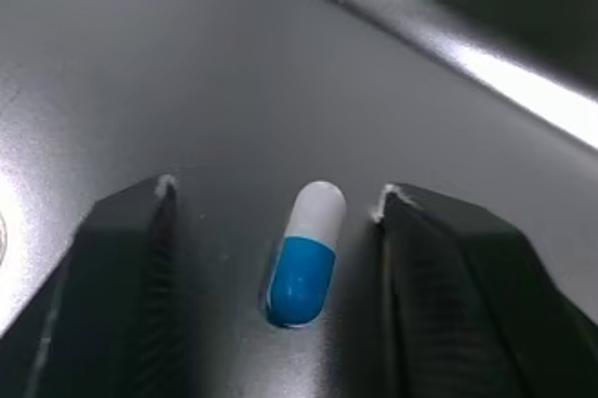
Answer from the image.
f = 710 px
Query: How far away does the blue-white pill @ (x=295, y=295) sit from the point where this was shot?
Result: around 9.9 centimetres
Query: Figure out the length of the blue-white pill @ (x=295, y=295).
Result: around 2.3 centimetres
